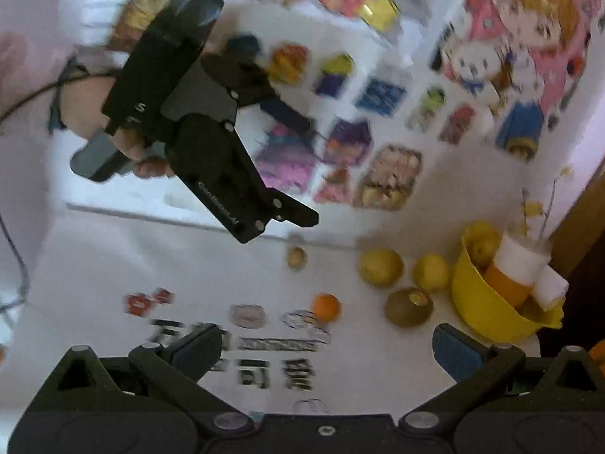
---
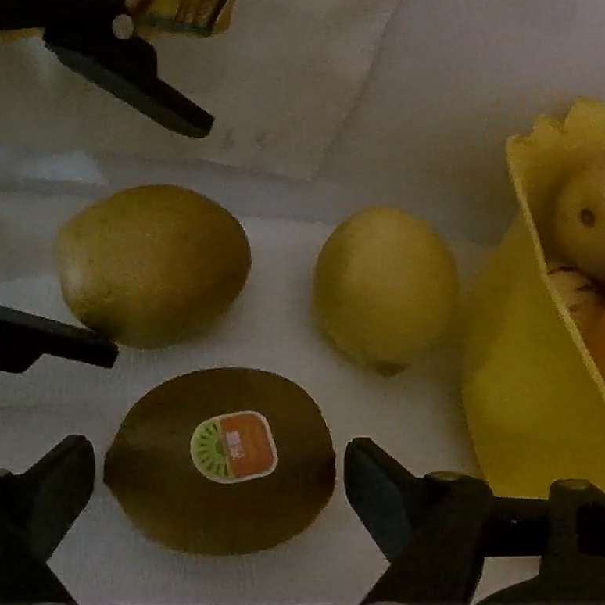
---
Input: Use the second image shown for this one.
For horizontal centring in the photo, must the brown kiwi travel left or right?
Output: right
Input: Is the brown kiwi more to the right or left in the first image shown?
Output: right
